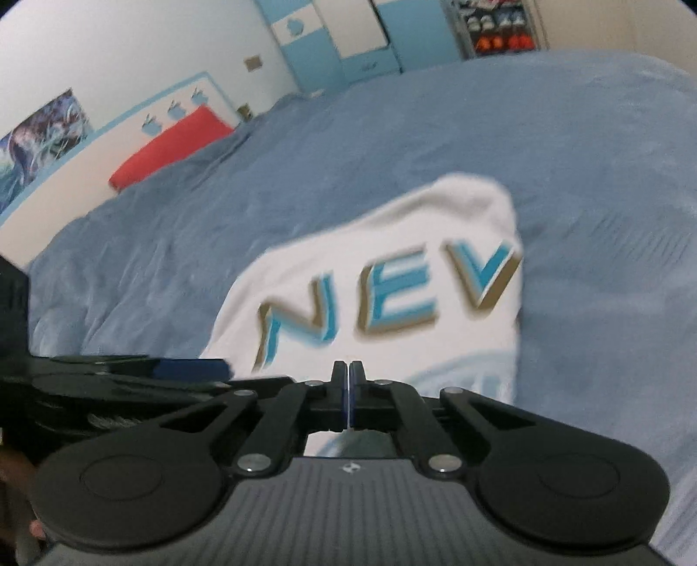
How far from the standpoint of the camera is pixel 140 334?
1.223ft

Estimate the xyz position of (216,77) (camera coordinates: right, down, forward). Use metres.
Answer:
(-0.815, -1.336, 1.501)

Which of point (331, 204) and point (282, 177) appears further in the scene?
point (282, 177)

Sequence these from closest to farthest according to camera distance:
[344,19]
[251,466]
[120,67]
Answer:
[251,466] < [120,67] < [344,19]

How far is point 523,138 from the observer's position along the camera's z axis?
34.0 centimetres

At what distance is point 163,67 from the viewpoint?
1.203m

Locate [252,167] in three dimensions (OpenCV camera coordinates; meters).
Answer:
(-0.252, -0.336, 0.756)

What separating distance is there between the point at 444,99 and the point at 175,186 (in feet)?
3.098

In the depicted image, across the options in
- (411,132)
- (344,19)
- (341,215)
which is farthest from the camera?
(344,19)

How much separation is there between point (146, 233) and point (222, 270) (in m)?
0.634

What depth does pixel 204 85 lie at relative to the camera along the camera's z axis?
1446 millimetres

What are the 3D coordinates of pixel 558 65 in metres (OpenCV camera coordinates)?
(0.520, -0.587, 0.531)

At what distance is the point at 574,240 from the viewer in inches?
8.17

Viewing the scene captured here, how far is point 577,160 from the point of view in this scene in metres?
0.269

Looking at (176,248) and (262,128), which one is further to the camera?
(262,128)

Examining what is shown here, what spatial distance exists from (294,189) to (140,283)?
0.344 m

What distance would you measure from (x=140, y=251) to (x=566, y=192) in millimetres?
882

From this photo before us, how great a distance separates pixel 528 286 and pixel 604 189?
15.5 cm

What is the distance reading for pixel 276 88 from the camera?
190.4 cm

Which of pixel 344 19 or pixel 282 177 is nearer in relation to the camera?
pixel 282 177

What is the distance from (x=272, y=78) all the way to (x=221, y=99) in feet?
1.703

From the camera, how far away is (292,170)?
23.23 inches

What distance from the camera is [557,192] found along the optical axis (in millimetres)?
251
